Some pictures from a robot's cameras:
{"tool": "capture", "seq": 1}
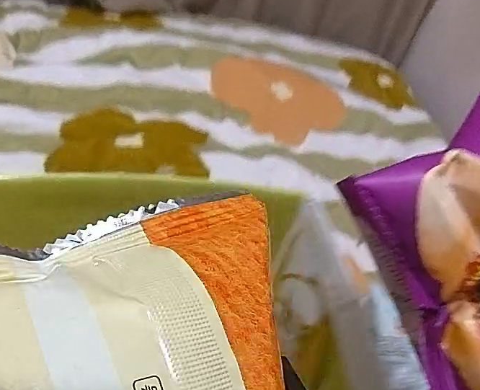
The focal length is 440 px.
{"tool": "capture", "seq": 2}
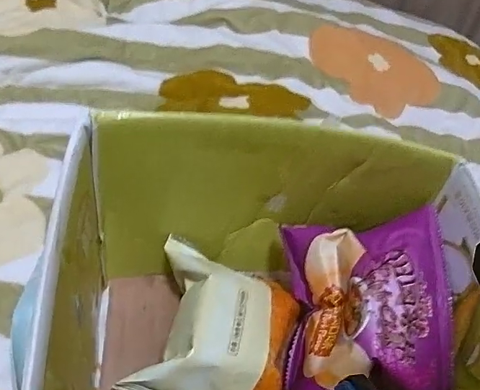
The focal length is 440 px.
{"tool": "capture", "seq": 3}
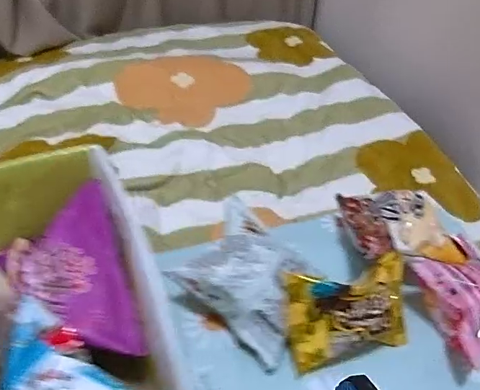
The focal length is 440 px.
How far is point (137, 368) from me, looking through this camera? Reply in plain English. Maybe 27.1 centimeters.
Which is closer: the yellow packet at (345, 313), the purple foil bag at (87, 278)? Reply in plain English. The purple foil bag, by the look of it.
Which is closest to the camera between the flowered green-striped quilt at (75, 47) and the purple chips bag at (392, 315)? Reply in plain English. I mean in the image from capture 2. The purple chips bag is the nearer one.
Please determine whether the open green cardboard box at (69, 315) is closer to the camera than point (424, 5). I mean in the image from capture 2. Yep
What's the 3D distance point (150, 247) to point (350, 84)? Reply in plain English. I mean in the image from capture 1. Estimated: 105.6 centimeters.
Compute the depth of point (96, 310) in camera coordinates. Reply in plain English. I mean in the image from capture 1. Approximately 8.1 centimeters.
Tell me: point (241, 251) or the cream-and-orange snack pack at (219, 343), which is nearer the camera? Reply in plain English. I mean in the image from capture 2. That would be the cream-and-orange snack pack at (219, 343).
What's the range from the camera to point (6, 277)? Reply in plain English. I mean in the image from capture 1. Maybe 8.2 centimeters.
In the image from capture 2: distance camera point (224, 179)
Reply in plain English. It's 26.0 centimeters away.
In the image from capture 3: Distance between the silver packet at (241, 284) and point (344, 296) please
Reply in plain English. roughly 8.0 centimeters
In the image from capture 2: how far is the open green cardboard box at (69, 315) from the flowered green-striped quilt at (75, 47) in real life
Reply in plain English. About 64.1 centimeters.
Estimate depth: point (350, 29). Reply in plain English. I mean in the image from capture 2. Point (350, 29) sits about 88.9 centimeters away.
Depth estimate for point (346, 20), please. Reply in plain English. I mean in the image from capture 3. Roughly 125.3 centimeters.
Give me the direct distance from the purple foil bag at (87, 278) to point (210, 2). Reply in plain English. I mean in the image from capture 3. Just about 124.3 centimeters.
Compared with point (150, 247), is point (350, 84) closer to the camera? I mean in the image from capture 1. Nope
